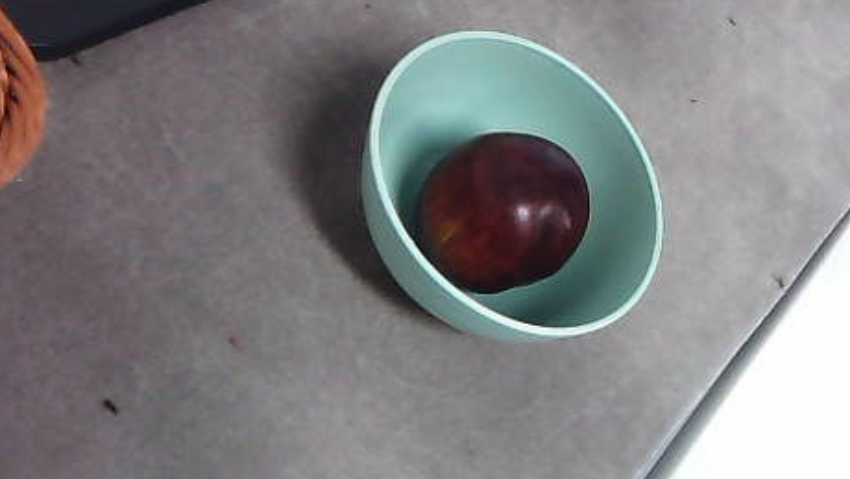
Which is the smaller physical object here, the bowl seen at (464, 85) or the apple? The apple.
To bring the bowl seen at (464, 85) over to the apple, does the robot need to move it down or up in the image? Down.
